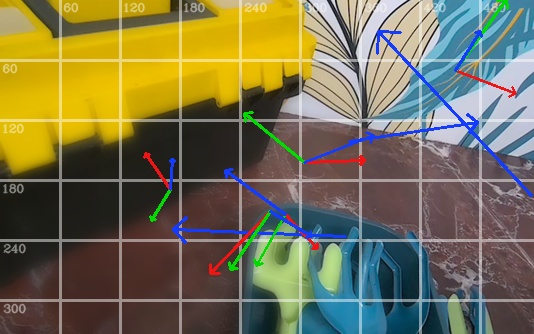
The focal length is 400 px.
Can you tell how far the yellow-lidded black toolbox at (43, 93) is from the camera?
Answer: 23.2 cm.
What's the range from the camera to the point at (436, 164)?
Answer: 61.1 cm.
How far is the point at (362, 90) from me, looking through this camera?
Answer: 59.7 cm.
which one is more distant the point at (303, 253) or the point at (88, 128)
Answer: The point at (303, 253).
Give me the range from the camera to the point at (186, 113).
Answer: 31.3 cm.
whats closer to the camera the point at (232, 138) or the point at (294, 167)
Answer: The point at (232, 138).
